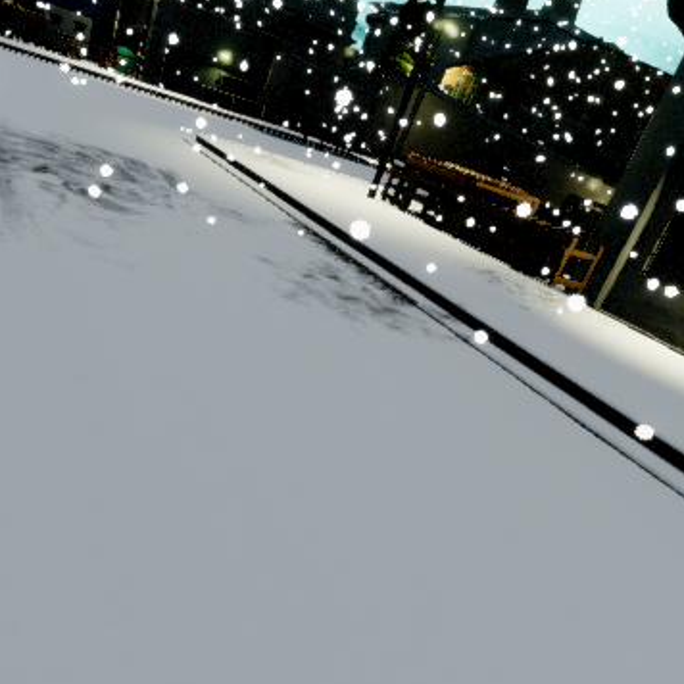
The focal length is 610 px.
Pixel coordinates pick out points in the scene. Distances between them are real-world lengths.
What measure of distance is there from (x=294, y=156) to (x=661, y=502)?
2441cm

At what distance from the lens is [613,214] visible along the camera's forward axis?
1454cm

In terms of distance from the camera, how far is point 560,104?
37970mm

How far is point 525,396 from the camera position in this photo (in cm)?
739

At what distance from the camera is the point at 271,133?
37247mm

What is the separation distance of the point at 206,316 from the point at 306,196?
9.26m

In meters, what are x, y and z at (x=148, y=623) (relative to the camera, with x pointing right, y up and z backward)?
(-0.85, -1.24, -2.59)

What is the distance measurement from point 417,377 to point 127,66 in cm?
3711

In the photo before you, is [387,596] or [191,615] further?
[387,596]

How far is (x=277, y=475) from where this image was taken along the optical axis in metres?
4.02

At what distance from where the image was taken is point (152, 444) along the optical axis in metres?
3.85

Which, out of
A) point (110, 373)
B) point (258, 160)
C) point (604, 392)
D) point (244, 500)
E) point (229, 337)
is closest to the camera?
point (244, 500)

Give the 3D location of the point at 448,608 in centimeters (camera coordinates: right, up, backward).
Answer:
(59, -150, -342)

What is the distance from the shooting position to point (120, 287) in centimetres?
618

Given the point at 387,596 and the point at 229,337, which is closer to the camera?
the point at 387,596

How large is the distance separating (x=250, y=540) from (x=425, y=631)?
3.42 ft

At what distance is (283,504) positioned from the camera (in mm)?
3747

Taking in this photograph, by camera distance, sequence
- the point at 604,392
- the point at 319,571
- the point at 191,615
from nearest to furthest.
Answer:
1. the point at 191,615
2. the point at 319,571
3. the point at 604,392

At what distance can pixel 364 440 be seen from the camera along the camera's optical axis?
4930 millimetres

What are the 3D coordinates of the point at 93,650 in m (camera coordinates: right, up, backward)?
(-1.02, -1.26, -2.39)

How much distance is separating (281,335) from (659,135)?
37.2ft

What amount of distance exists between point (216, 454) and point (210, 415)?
0.48 m
